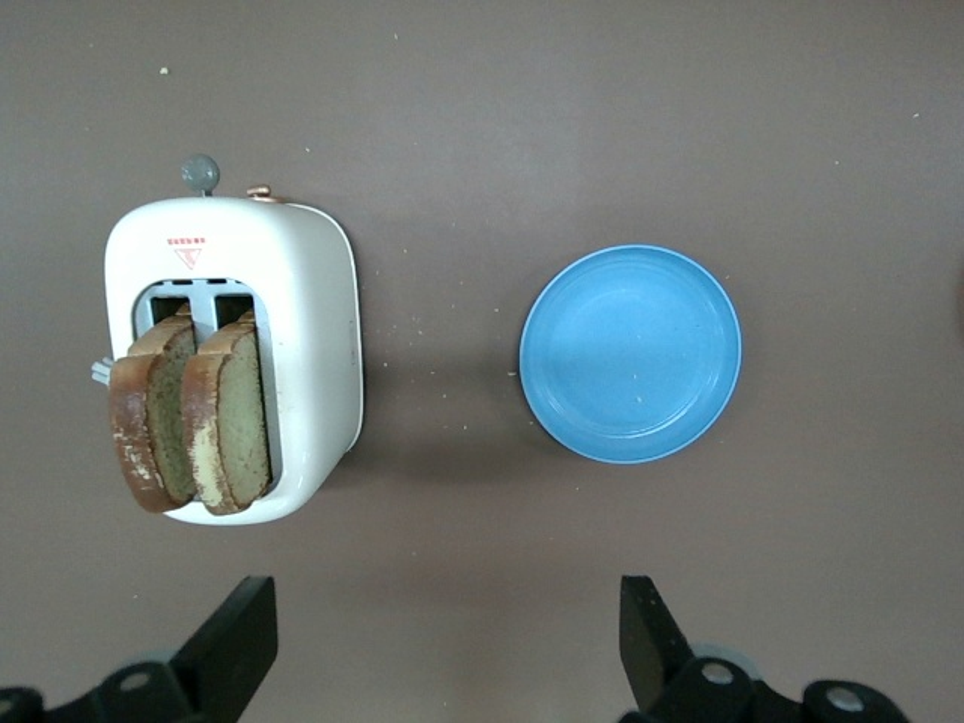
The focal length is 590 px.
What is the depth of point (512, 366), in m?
0.545
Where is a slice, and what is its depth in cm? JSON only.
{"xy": [145, 377], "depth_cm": 31.9}
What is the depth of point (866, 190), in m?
0.515
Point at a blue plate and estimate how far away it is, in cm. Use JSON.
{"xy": [630, 338], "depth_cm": 53.5}
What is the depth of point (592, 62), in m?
0.492
